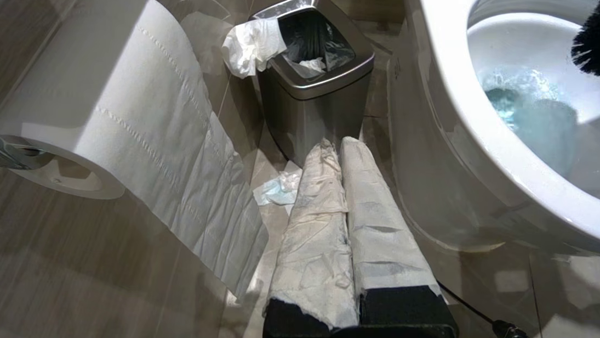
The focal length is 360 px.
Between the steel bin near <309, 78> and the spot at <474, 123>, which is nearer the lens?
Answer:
the spot at <474, 123>
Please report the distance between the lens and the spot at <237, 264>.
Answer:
roughly 41.0 centimetres
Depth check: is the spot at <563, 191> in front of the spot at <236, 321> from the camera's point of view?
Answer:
yes
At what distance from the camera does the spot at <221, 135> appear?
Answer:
roughly 30.8 centimetres
